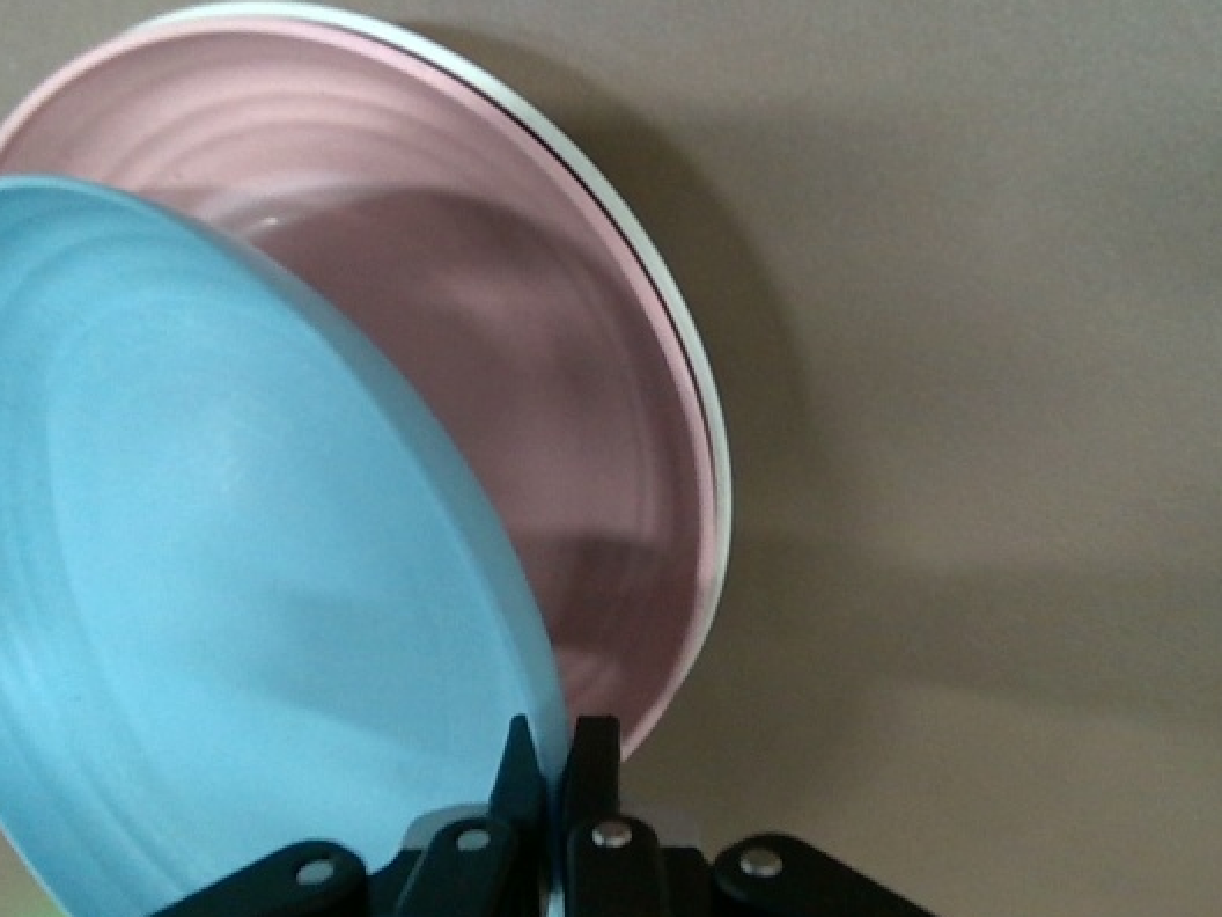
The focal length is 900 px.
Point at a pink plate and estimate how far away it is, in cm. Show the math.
Location: (468, 239)
Opposite edges: (130, 33), (722, 562)
Size in the image = √((722 - 130)² + (562 - 33)²) = 794 px
Real size ≈ 16.2 cm
Depth = focal length × real size / size in the image = 900 × 16.2 / 794 = 18.4 cm
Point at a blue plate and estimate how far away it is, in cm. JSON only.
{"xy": [221, 621], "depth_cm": 19.6}
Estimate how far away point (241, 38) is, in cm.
17.7
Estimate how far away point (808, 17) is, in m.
0.170
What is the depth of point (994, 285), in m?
0.178
